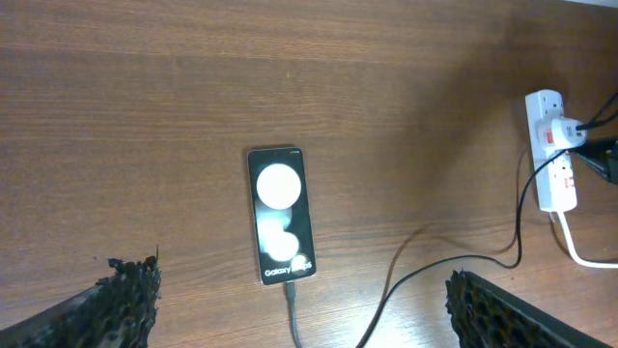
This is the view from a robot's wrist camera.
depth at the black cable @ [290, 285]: 39.2 cm
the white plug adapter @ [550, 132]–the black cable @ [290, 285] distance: 47.3 cm
